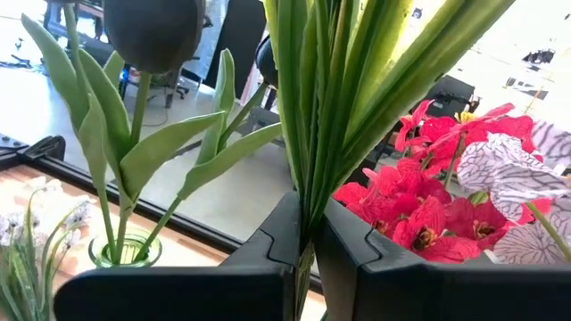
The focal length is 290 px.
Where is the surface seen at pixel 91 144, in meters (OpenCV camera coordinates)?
(-0.118, -0.008, 0.176)

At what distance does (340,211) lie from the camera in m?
0.09

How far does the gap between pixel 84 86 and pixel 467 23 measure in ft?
0.63

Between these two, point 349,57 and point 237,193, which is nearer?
point 349,57

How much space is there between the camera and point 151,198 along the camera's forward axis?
1879 mm

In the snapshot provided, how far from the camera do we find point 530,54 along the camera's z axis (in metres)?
4.37

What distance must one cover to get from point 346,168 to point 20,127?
106.84 inches

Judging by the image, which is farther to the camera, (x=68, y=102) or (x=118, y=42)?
(x=68, y=102)

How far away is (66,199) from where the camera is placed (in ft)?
1.39

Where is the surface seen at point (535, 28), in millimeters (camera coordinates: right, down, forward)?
(3710, -1904, 4233)

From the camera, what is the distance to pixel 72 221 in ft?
1.25

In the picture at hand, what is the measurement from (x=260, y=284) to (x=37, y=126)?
109.60 inches

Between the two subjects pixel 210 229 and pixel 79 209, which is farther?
pixel 210 229

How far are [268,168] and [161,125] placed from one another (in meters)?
1.18

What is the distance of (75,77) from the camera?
171mm

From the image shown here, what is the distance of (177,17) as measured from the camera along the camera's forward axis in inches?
3.81

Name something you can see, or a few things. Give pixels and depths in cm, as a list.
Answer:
- green-stemmed flower (311, 98): 8.8 cm

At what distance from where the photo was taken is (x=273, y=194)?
102.67 inches
